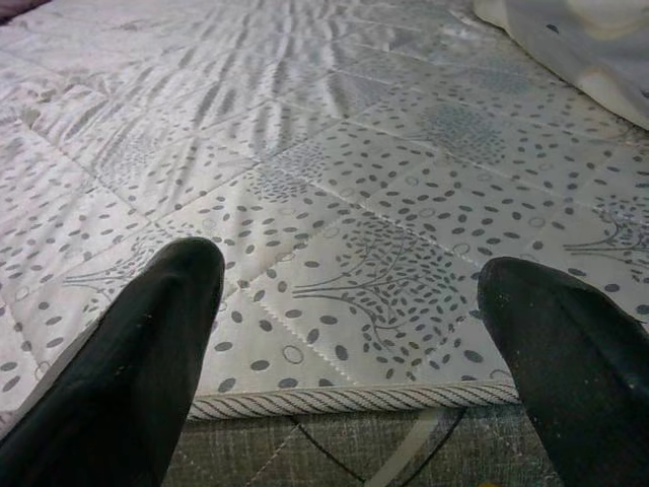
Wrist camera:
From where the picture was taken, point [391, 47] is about twenty-one inches away.
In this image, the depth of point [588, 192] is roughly eleven inches.
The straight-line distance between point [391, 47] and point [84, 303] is nineteen inches.
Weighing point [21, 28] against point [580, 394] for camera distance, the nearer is point [580, 394].
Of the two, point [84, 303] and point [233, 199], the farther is point [233, 199].
